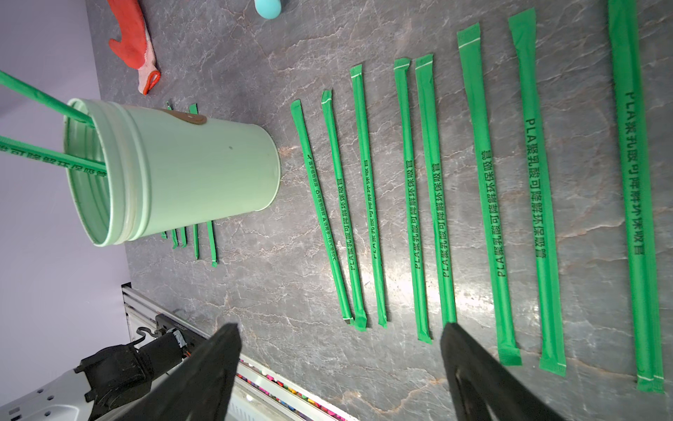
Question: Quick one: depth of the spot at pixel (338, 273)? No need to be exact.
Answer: Its depth is about 26 cm.

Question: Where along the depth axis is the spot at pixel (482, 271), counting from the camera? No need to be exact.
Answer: It's about 19 cm away.

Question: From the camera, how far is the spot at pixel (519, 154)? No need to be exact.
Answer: Around 17 cm.

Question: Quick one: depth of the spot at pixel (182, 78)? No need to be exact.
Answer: 37 cm from the camera.

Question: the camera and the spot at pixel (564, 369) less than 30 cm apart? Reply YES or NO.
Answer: YES

